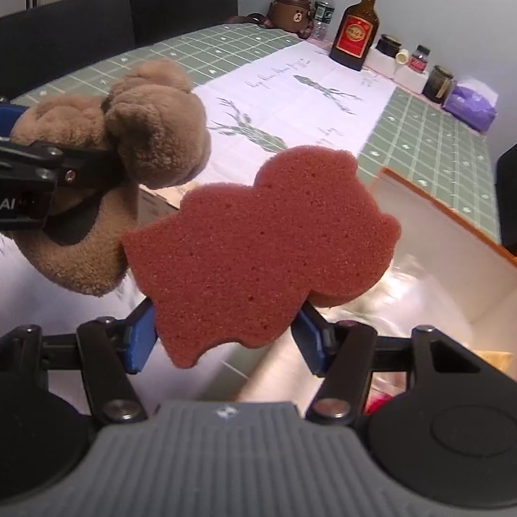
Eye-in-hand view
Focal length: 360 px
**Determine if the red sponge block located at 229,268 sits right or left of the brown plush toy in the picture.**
right

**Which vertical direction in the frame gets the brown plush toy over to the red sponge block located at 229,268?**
down

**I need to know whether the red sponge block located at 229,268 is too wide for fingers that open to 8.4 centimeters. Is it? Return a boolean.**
false

